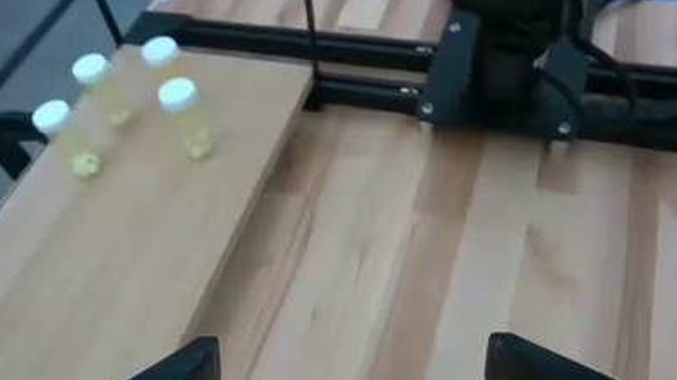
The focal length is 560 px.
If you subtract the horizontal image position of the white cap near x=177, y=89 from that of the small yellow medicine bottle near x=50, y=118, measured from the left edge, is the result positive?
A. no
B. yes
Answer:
A
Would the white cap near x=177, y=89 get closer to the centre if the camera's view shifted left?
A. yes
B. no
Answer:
A
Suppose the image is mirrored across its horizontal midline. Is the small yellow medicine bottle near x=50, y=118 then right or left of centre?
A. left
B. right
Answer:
A
